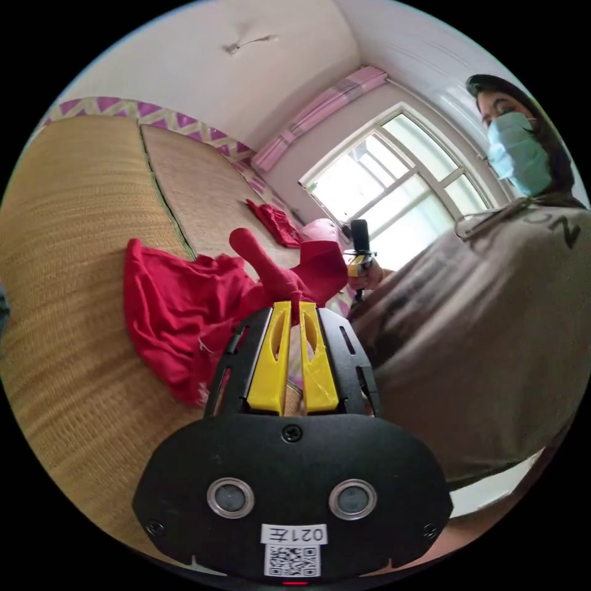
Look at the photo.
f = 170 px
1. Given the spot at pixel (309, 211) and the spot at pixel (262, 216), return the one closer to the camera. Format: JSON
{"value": "spot at pixel (262, 216)"}
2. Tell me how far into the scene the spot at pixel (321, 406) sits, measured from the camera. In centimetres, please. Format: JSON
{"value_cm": 6.2}
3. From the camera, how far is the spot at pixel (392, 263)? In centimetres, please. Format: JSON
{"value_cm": 194.6}
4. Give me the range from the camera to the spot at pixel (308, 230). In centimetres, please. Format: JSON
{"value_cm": 130.1}
